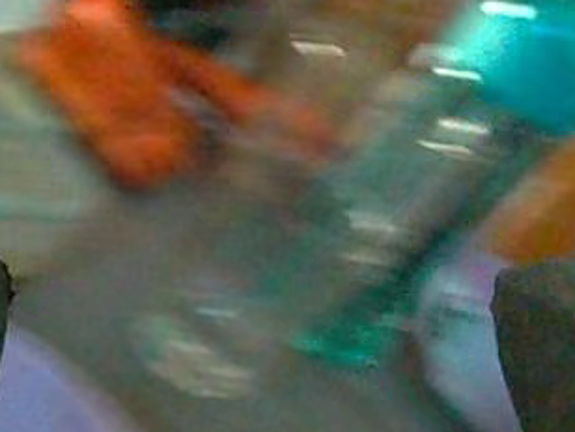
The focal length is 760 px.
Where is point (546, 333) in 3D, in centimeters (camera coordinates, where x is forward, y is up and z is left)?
(9.2, -1.4, -2.9)

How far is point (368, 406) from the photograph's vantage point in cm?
37.7

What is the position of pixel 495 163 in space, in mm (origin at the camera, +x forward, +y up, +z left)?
(311, 20, -79)

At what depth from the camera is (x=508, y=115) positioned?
31.2cm

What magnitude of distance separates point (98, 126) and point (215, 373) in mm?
155

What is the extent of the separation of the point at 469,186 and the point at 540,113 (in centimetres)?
3.9

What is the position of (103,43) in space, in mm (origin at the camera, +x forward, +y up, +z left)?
(442, 102, 109)

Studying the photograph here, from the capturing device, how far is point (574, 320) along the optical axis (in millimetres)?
86

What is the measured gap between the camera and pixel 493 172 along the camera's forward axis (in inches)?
12.24

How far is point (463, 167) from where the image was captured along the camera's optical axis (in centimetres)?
30.7

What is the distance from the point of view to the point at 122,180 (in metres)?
0.395

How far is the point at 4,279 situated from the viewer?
0.316 ft

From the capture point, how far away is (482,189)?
310 millimetres

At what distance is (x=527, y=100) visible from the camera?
31.1 centimetres

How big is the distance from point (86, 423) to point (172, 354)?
5.26 inches
